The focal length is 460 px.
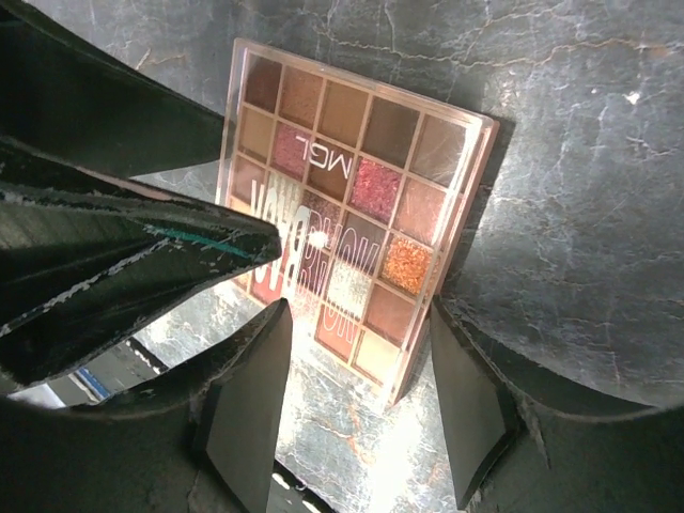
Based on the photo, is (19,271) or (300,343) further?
(300,343)

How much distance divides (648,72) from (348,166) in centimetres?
8.8

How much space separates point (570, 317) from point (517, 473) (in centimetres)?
7.2

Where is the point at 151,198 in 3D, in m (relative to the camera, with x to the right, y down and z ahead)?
(-0.048, -0.015, 0.119)

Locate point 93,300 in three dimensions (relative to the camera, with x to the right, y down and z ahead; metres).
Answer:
(-0.069, 0.012, 0.132)

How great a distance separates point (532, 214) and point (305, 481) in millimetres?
166

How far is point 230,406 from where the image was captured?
0.272 ft

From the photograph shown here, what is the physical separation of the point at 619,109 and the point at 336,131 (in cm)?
8.5

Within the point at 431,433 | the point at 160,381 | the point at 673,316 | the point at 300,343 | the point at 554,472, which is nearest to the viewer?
the point at 554,472

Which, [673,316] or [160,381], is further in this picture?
[673,316]

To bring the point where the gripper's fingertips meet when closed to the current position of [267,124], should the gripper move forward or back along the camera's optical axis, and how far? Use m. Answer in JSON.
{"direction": "forward", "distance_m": 0.026}

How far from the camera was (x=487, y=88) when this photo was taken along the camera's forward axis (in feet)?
0.414

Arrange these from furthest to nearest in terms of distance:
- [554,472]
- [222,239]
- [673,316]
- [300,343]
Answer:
[300,343] → [222,239] → [673,316] → [554,472]

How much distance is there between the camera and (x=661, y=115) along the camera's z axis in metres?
0.103

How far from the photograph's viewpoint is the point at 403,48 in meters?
0.140

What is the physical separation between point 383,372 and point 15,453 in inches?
5.38

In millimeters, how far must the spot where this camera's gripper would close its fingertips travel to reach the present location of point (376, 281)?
15

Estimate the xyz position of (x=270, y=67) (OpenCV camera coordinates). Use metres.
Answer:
(-0.026, -0.069, 0.171)

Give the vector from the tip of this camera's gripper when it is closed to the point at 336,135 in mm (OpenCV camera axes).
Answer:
(-8, -58, 7)

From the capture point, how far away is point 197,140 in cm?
18.2

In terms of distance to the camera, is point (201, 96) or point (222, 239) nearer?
point (222, 239)

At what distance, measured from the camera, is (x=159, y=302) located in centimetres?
14.1

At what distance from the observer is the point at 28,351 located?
0.125 meters

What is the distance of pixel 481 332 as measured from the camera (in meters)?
0.110

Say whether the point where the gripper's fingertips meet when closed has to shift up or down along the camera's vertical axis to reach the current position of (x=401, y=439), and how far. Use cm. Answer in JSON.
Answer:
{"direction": "down", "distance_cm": 5.3}

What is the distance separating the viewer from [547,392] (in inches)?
2.91

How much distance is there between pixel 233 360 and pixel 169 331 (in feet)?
0.622
